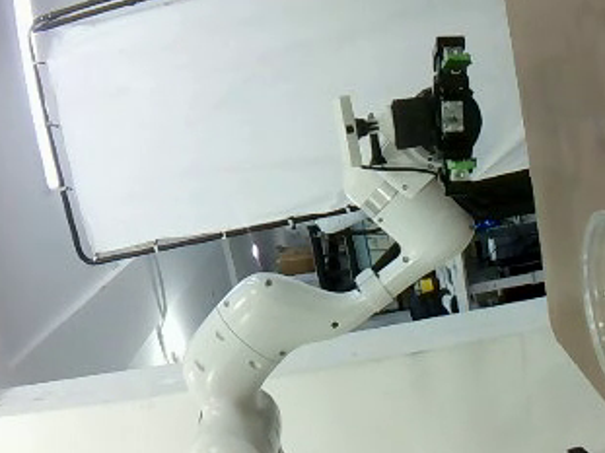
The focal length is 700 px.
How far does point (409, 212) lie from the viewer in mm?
795

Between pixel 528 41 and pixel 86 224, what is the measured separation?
2025 mm

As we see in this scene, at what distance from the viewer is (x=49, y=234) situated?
10.839 feet

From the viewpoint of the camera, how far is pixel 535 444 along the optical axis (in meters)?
1.94

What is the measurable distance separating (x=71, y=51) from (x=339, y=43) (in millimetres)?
984

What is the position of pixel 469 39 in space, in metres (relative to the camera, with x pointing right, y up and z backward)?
(0.551, 0.632, -2.233)

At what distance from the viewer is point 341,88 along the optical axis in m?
2.29

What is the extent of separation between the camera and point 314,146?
2.33 metres

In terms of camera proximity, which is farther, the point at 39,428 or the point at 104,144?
the point at 104,144

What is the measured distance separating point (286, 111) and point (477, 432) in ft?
3.96

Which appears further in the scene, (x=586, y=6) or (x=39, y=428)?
(x=39, y=428)

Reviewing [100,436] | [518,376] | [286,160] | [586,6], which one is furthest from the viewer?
[286,160]

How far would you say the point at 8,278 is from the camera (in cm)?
287.1

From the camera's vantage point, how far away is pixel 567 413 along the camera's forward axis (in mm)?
1910

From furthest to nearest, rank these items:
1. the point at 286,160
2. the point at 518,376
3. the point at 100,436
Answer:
the point at 286,160 → the point at 100,436 → the point at 518,376

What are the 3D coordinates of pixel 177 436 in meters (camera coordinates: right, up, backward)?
(-0.401, -0.655, -2.104)

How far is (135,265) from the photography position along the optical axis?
4.31 m

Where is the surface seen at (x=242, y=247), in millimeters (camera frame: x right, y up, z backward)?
(-549, -191, -6283)

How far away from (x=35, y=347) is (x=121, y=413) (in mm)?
1084

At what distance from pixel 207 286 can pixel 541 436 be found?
164.88 inches

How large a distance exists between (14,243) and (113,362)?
1.08 metres

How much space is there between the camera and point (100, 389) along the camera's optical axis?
7.456 feet
